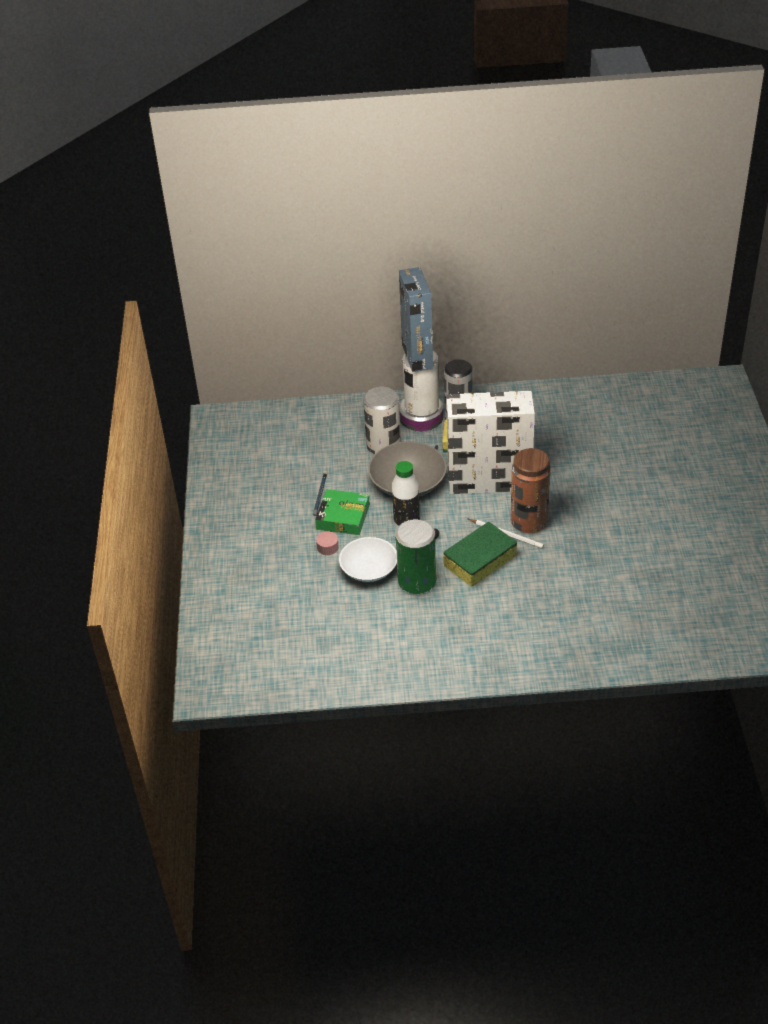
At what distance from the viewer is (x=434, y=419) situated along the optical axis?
268.8 centimetres

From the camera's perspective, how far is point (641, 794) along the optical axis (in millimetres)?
2918

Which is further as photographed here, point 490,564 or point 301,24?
point 301,24

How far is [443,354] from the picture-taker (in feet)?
9.86

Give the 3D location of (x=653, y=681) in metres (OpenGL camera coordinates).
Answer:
(0.430, -0.271, -2.246)

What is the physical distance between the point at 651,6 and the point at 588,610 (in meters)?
3.78

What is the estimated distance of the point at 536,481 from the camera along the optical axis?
2402 millimetres

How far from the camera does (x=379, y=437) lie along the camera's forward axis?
262.2cm

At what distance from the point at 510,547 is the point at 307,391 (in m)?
0.80

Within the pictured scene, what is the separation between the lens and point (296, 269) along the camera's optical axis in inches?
111.48

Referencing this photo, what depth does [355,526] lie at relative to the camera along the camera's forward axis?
2.50 metres

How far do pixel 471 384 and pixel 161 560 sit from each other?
0.68 metres

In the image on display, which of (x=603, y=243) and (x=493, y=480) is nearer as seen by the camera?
(x=493, y=480)

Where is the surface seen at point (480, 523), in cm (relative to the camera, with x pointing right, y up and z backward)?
(17.2, -2.1, -250.9)

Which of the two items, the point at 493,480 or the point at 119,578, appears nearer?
the point at 119,578

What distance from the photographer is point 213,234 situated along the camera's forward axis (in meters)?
2.76

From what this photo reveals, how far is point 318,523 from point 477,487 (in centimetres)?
30.0
